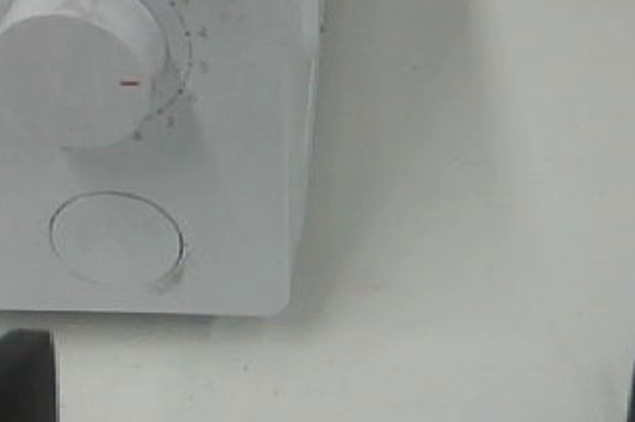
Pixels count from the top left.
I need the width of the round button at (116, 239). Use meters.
0.035
